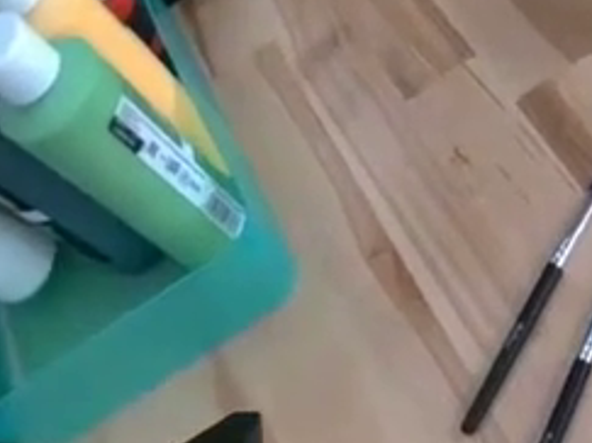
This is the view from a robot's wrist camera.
point (57, 371) camera depth = 0.36 m
point (422, 402) camera distance = 0.34 m
point (57, 15) observed depth = 0.35 m
distance between point (86, 181) and point (57, 371) = 0.09 m
camera range to point (451, 137) = 0.40 m
